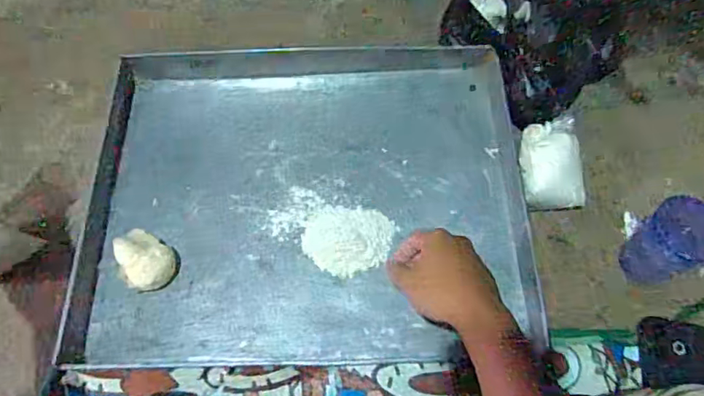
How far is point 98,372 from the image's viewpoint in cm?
58.6

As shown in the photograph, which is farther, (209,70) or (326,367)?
(209,70)

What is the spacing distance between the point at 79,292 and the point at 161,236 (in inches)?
4.30

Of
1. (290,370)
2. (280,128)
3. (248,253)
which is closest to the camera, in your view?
(290,370)

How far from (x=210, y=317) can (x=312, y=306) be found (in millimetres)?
117

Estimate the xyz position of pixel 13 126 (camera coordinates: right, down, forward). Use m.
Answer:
(-0.483, -0.102, 0.790)

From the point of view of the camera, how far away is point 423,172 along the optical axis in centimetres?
72.1

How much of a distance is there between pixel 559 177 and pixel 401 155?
0.197m

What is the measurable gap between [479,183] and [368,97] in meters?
0.192

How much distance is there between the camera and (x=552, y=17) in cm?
76.5

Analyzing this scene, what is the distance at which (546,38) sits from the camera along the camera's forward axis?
0.775m

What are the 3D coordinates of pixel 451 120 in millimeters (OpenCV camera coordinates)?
(134, -105, 748)

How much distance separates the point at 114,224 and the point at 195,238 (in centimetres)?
9.9

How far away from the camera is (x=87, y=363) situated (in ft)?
1.936

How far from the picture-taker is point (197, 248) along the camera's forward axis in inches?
26.57

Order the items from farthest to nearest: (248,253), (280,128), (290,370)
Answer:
1. (280,128)
2. (248,253)
3. (290,370)

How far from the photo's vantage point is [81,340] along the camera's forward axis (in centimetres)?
60.5

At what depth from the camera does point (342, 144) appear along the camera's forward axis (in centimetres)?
73.2

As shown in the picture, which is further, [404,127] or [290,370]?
[404,127]

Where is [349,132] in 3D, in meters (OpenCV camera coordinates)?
(-0.003, -0.088, 0.741)

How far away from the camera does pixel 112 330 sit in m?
0.614

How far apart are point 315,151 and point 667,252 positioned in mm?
447

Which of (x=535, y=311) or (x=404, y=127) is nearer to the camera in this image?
(x=535, y=311)
